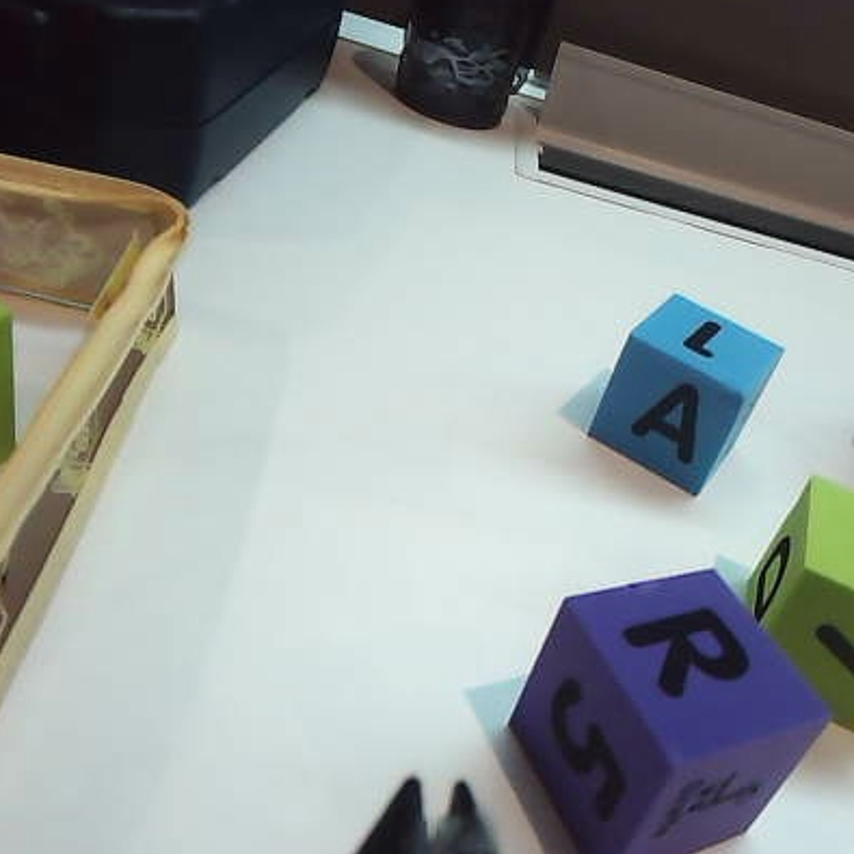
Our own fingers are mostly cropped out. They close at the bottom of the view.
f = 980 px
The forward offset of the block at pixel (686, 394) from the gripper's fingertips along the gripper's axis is 264 millimeters.
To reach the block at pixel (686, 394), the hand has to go right.
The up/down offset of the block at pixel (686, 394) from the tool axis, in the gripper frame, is 88 millimeters down.
